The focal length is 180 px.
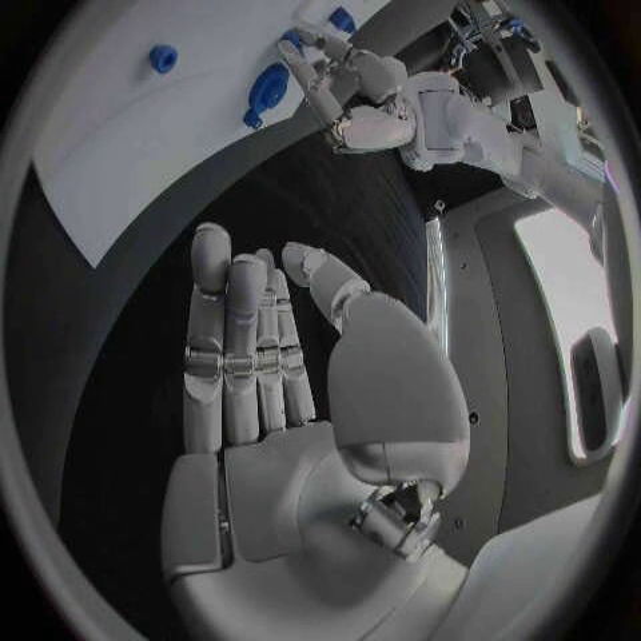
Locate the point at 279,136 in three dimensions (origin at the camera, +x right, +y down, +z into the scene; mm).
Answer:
(-79, -325, 318)

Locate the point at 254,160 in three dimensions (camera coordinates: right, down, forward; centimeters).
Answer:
(-13.0, -27.1, 31.6)

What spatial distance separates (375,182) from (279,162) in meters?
1.026

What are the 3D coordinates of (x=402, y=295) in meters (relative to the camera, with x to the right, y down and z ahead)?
(0.762, -0.166, 1.464)

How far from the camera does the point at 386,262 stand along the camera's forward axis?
134.3 cm

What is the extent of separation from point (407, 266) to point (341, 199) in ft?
3.204

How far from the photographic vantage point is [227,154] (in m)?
0.211

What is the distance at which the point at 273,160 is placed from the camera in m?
0.734

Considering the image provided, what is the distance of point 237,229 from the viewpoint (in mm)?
612

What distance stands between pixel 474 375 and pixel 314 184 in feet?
6.402

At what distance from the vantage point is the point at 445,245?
6.668 feet

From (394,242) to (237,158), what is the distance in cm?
154.0

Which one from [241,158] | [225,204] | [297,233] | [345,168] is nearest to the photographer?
[241,158]

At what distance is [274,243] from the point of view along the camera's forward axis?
0.718 meters

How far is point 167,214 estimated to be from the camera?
178mm

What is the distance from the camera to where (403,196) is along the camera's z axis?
1827 mm

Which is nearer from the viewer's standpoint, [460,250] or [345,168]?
[345,168]

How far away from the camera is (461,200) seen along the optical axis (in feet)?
6.268

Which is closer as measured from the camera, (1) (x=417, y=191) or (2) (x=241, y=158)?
(2) (x=241, y=158)

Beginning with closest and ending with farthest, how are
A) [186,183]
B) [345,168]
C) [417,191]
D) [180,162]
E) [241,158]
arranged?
[180,162] → [186,183] → [241,158] → [345,168] → [417,191]

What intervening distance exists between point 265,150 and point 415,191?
2702 mm

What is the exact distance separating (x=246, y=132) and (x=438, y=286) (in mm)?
2439

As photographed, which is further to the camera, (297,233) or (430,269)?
(430,269)
